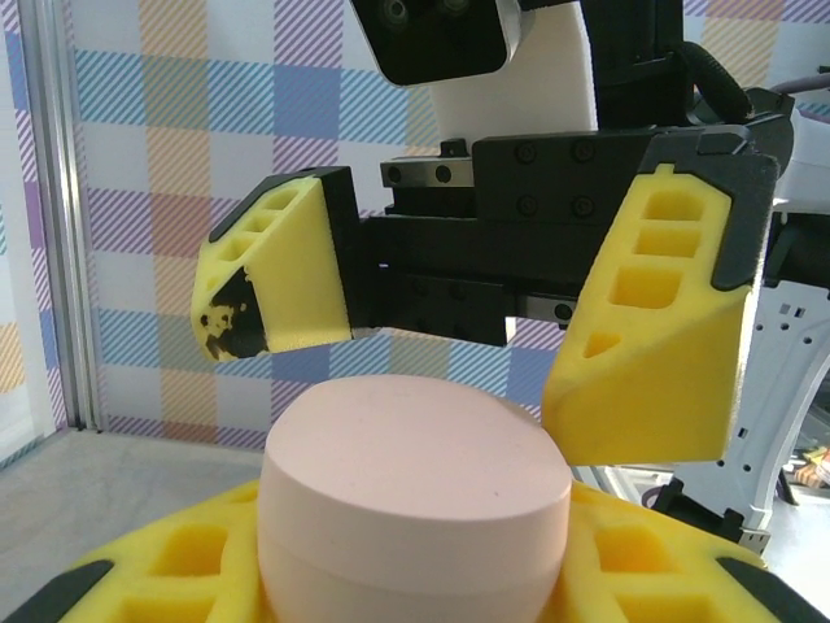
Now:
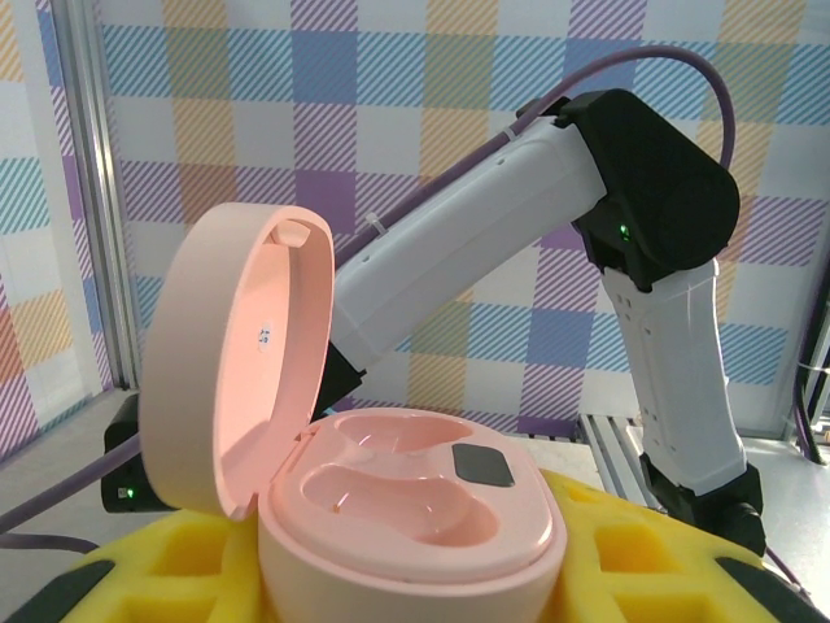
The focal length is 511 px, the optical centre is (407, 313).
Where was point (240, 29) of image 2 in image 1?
[221, 60]
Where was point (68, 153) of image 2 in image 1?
[30, 179]
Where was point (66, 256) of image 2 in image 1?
[23, 287]
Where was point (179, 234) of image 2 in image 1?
[148, 265]
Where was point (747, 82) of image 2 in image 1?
hidden
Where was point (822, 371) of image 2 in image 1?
hidden
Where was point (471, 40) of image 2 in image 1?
hidden
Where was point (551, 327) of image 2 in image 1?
[531, 366]
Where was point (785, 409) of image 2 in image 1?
hidden
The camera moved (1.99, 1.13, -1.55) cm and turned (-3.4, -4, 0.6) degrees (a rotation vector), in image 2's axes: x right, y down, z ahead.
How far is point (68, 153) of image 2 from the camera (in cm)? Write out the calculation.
Same point in image 1: (30, 179)
Lens distortion: small
With the camera's turn undone = (30, 179) rotated by (3.4, 4, -0.6) degrees = (75, 157)
Shift in x = 75 − 68 = 7 px, too small to triangulate
Estimated depth ≈ 70.3 cm
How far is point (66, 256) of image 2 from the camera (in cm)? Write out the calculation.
Same point in image 1: (23, 287)
Lens distortion: small
With the camera's turn undone = (23, 287) rotated by (3.4, 4, -0.6) degrees = (74, 262)
Shift in x = 74 − 66 = 8 px, too small to triangulate
Estimated depth ≈ 71.9 cm
